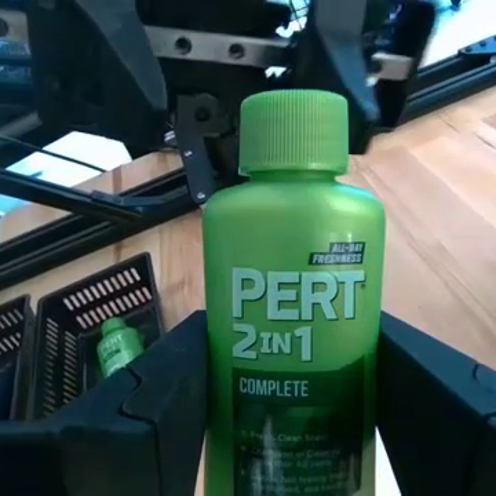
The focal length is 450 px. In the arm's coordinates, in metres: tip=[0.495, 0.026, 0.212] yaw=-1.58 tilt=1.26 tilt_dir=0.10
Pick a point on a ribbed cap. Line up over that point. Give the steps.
Ribbed cap: at (292, 131)
Spot straight below the gripper: (293, 324)
Error right in the image ~ 0.014 m
Error up in the image ~ 0.006 m
Image right, in the arm's axes = (cos(yaw), sin(yaw)) = (cos(-1.58), sin(-1.58)) = (-0.009, -1.000)
Image up, in the arm's axes = (-sin(yaw), cos(yaw)) = (1.000, -0.009)
Move = error right * image right + error up * image up = 0.014 * (-0.009, -1.000) + 0.006 * (1.000, -0.009) = (0.006, -0.014) m
New position = tip + move = (0.495, 0.026) + (0.006, -0.014) = (0.501, 0.012) m
Distance to move = sqrt(0.006**2 + (-0.014)**2) = 0.015 m
Lined up before the move (within 0.02 m)? 0.015 < 0.02, so yes
